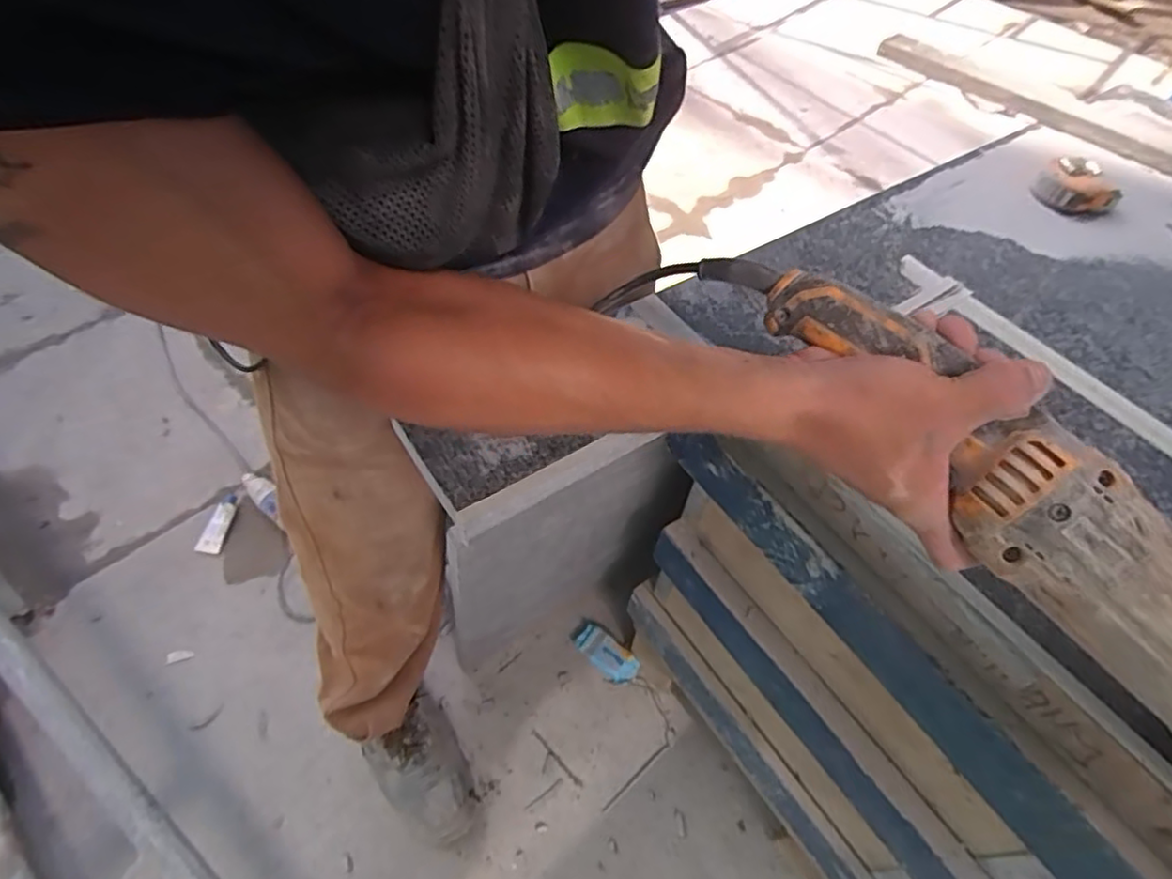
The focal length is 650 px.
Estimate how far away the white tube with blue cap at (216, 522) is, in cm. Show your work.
Opposite edges: (235, 493), (205, 554)
Real size ≈ 12.4 cm
Size in the image = √((235 − 205)² + (554 − 493)²) = 68 px
Depth = focal length × real size / size in the image = 650 × 12.4 / 68 = 118.5 cm
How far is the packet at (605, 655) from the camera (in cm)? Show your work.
Opposite edges: (578, 625), (633, 679)
Real size ≈ 13.0 cm
Size in the image = √((633 − 578)² + (679 − 625)²) = 77 px
Depth = focal length × real size / size in the image = 650 × 13.0 / 77 = 109.7 cm
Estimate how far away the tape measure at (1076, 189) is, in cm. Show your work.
Opposite edges: (1030, 191), (1121, 191)
Real size ≈ 8.5 cm
Size in the image = 1121 − 1030 = 91 px
Depth = focal length × real size / size in the image = 650 × 8.5 / 91 = 60.7 cm
